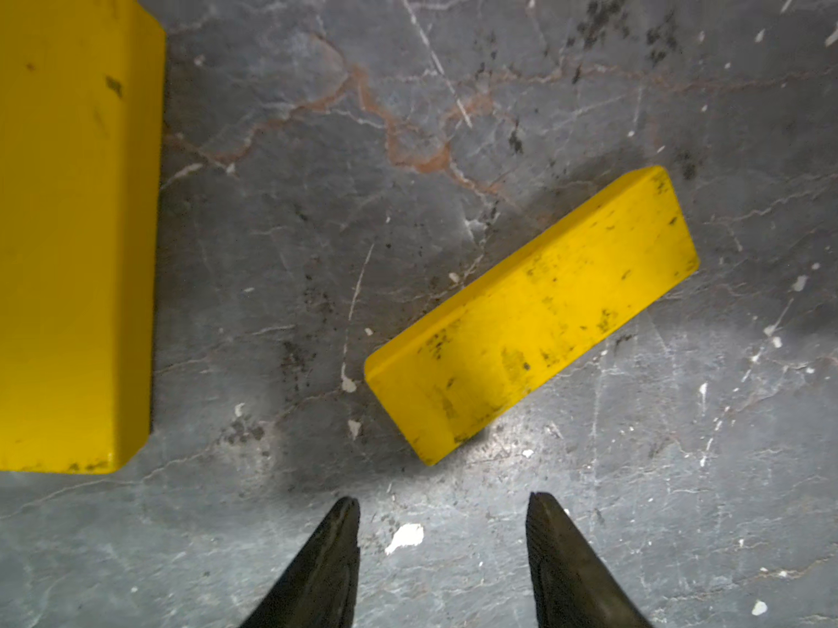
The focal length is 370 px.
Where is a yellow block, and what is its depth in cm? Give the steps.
Position in the image: (564, 292)
Edges: (392, 417), (679, 207)
Apparent size = √((679 − 392)² + (417 − 207)²) = 356 px
Real size ≈ 8.8 cm
Depth = focal length × real size ÷ apparent size = 370 × 8.8 ÷ 356 = 9.1 cm
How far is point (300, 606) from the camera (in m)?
0.061
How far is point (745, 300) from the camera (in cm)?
12.3
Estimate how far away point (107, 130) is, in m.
0.068
